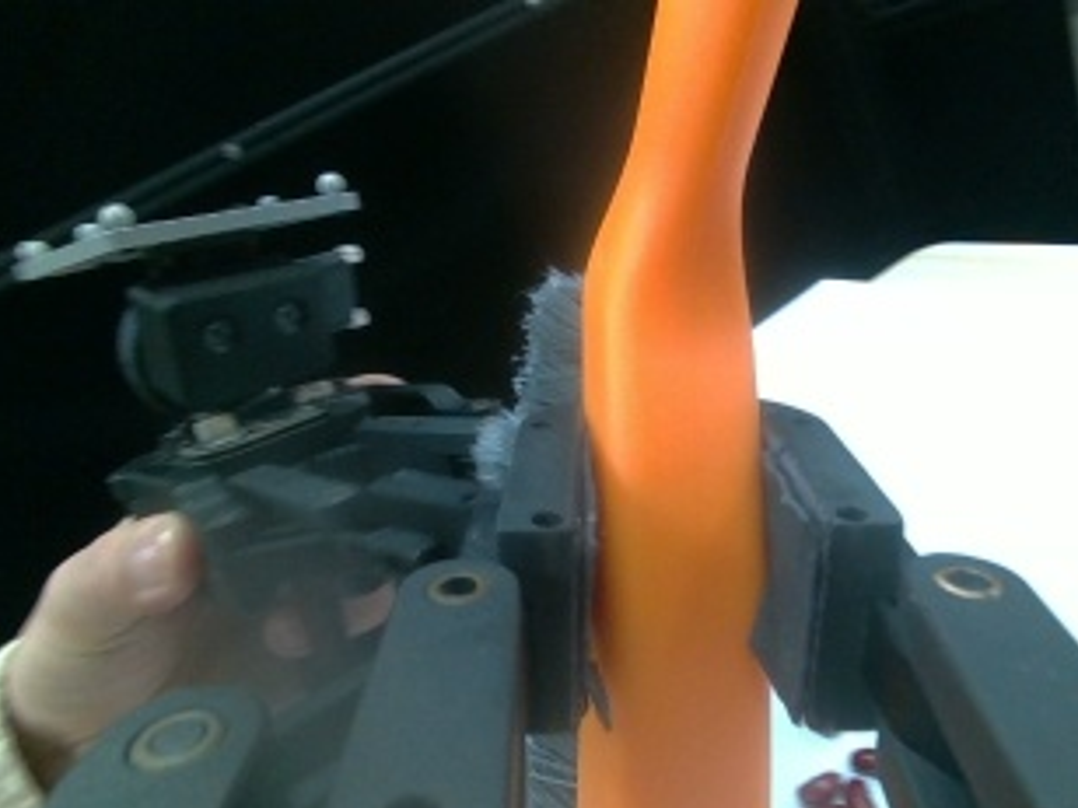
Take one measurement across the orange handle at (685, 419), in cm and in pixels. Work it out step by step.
Actual size ≈ 2.0 cm
Edges: (590, 416), (758, 422)
Size in pixels = √((758 − 590)² + (422 − 416)²) = 168 px
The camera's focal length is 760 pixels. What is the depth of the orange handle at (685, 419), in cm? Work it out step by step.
Distance from the camera = focal length × actual size / size in pixels = 760 × 2.0 / 168 = 9.0 cm
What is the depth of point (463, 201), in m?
1.162
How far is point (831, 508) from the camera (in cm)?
7.5
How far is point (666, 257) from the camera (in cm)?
8.1
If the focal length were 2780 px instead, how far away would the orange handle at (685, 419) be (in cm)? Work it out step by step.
Distance from the camera = focal length × actual size / size in pixels = 2780 × 2.0 / 168 = 33.1 cm
